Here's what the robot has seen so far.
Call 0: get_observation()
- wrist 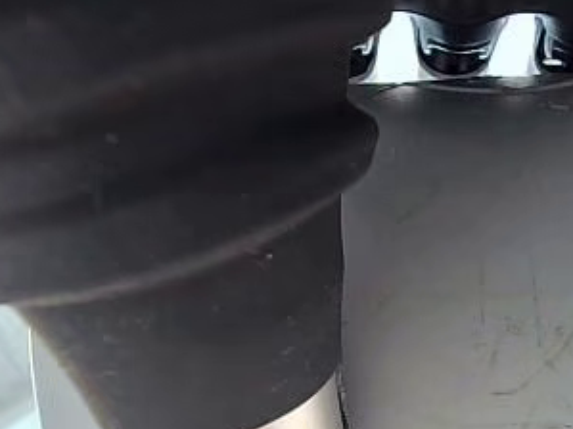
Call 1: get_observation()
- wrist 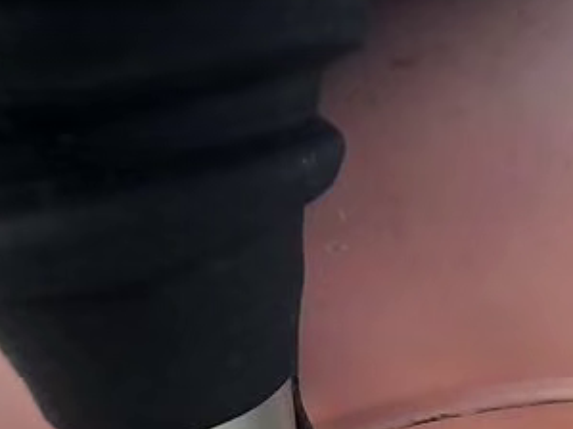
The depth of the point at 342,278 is 8.3cm.
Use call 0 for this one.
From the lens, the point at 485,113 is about 8.7cm away.
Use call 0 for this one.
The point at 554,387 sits 7.1cm from the camera.
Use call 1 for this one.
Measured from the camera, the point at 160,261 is 5.6cm away.
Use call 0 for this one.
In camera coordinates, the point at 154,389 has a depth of 6.8cm.
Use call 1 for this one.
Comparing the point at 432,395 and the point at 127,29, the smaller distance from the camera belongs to the point at 127,29.
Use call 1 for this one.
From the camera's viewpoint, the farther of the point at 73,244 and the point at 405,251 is the point at 405,251.
